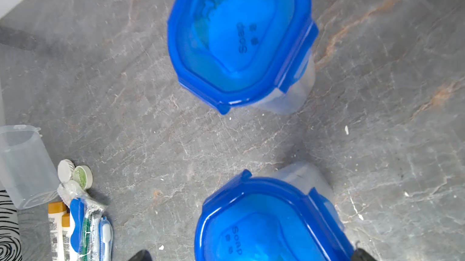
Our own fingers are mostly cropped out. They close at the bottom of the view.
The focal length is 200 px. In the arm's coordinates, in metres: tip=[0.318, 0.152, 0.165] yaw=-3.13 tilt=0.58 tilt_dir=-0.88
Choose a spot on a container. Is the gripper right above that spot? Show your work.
Container: at (274, 249)
Going straight down, the gripper lands at: (260, 248)
Gap right in the picture: about 0.007 m
Gap up in the picture: about 0.001 m
Picture right, in the arm's axes = (cos(yaw), sin(yaw)) = (cos(-3.13), sin(-3.13)) = (-1.000, -0.012)
Picture up, in the arm's axes = (-sin(yaw), cos(yaw)) = (0.012, -1.000)
Move = gap right * picture right + gap up * picture up = 0.007 * (-1.000, -0.012) + 0.001 * (0.012, -1.000) = (-0.007, -0.001) m
New position = tip + move = (0.318, 0.152) + (-0.007, -0.001) = (0.311, 0.151) m
Length of the move = sqrt((-0.007)^2 + (-0.001)^2) = 0.007 m
Lined up (within 0.02 m)? 0.007 < 0.02, so yes
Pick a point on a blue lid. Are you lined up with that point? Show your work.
Blue lid: at (244, 30)
Going straight down, the gripper lands at: (260, 248)
Gap right in the picture: about -0.011 m
Gap up in the picture: about 0.106 m
Picture right, in the arm's axes = (cos(yaw), sin(yaw)) = (cos(-3.13), sin(-3.13)) = (-1.000, -0.012)
Picture up, in the arm's axes = (-sin(yaw), cos(yaw)) = (0.012, -1.000)
Move = gap right * picture right + gap up * picture up = -0.011 * (-1.000, -0.012) + 0.106 * (0.012, -1.000) = (0.012, -0.106) m
New position = tip + move = (0.318, 0.152) + (0.012, -0.106) = (0.330, 0.046) m
Length of the move = sqrt(0.012^2 + (-0.106)^2) = 0.107 m
Lined up (within 0.02 m)? 0.107 >= 0.02, so no
